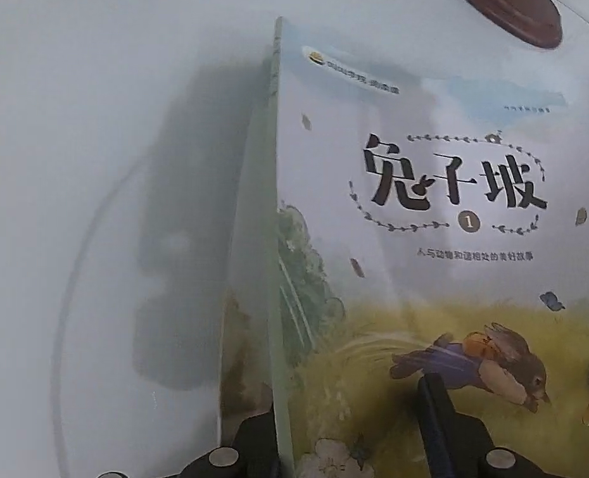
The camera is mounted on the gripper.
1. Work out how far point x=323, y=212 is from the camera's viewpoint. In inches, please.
5.2 in
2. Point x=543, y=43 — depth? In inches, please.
10.3 in
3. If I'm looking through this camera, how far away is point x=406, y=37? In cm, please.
21.9 cm
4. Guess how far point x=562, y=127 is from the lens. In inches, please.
6.6 in
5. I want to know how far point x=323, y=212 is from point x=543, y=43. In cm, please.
29.4 cm
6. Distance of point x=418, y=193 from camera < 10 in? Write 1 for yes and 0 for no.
1
